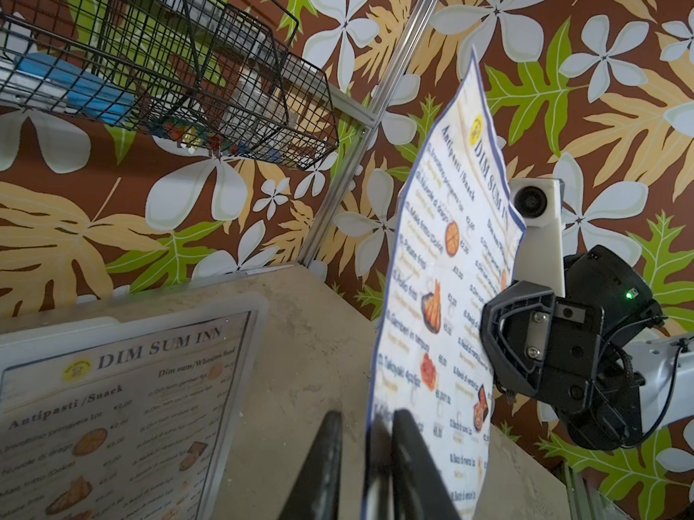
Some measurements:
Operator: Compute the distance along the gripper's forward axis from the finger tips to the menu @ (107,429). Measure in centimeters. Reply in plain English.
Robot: In the pointing direction, the distance still to close between the jaws and the menu @ (107,429) is 6.8 cm.
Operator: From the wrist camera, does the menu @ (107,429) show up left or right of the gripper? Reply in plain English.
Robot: Measured against the claw, the menu @ (107,429) lies left.
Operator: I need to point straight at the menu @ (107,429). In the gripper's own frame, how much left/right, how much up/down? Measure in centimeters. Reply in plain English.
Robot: The alignment correction needed for the menu @ (107,429) in gripper coordinates is 15.6 cm to the left and 10.0 cm down.
